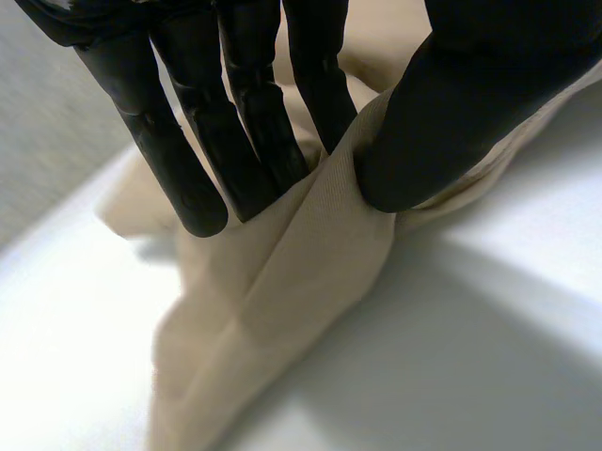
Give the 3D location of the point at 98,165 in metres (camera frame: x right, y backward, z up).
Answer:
(-0.344, -0.620, 0.106)

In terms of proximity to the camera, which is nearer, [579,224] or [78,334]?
[579,224]

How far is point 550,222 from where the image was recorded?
0.943 feet

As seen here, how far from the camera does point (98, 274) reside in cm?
46.3

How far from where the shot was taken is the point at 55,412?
1.182 ft

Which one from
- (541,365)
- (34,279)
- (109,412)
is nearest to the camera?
(541,365)

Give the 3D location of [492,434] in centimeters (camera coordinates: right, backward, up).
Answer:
(11.6, -22.3, -12.6)

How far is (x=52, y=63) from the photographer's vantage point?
547 millimetres

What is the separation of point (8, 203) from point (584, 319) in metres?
0.740

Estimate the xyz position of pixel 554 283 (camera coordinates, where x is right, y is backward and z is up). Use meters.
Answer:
(0.181, -0.263, -0.039)

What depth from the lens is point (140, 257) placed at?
0.449 m

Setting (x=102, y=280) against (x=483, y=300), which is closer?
(x=483, y=300)

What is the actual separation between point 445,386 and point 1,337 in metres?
0.513

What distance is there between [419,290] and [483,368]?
7.1 centimetres

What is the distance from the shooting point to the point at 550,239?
0.919ft

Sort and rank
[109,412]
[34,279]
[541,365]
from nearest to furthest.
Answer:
[541,365] → [109,412] → [34,279]

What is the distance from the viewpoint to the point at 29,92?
54.5 centimetres

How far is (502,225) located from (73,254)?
0.527 metres

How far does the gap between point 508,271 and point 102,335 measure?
15.80 inches

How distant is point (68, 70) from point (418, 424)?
65.2cm

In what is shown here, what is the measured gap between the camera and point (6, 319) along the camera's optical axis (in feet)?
1.551

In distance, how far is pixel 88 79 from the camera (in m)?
0.576

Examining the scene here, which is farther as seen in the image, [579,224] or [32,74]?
[32,74]
